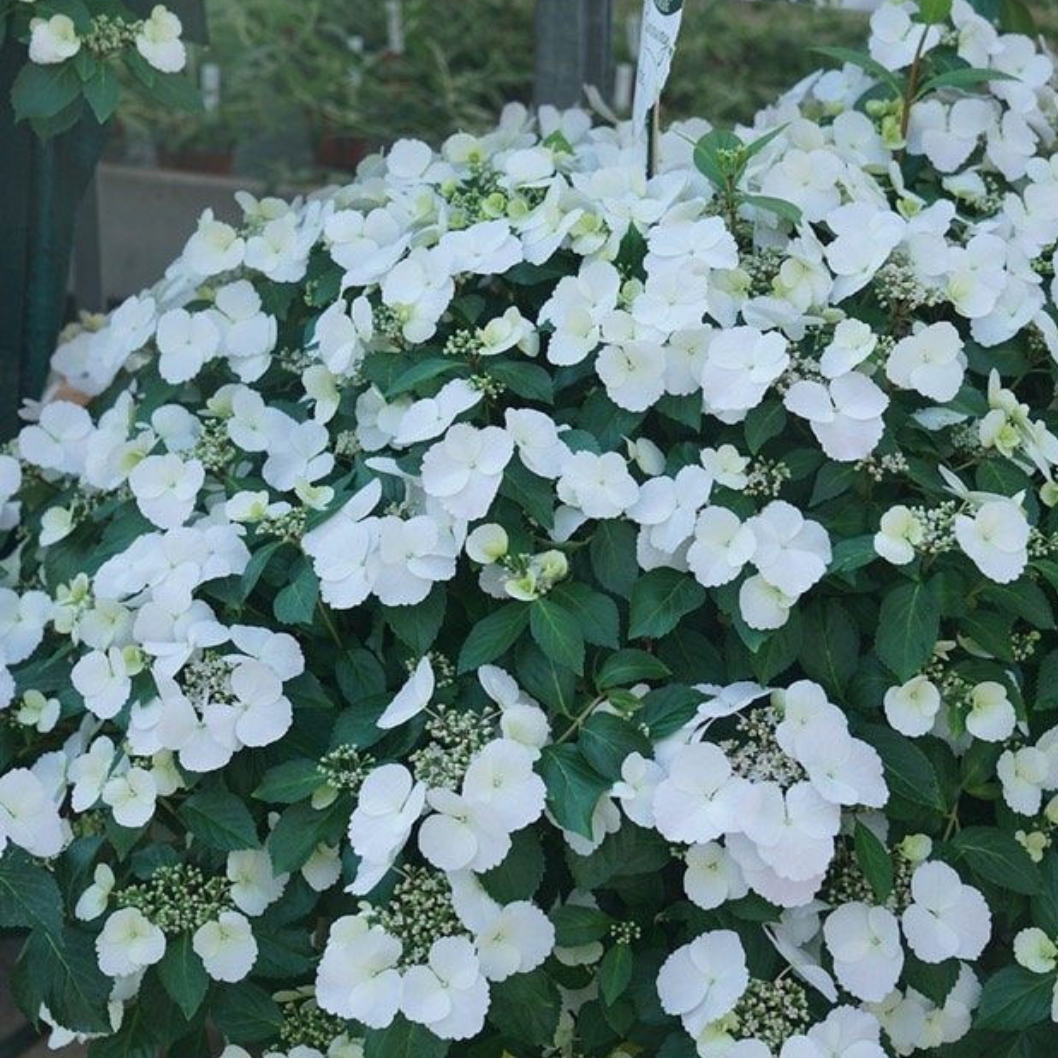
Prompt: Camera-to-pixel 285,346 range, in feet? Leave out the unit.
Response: 5

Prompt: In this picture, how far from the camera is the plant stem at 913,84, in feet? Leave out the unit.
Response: 5

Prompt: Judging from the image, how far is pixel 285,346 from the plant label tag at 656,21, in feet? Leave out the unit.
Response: 1

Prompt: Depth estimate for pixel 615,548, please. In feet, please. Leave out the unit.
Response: 5

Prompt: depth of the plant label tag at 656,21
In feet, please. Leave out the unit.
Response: 5

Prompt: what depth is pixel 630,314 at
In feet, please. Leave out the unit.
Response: 5

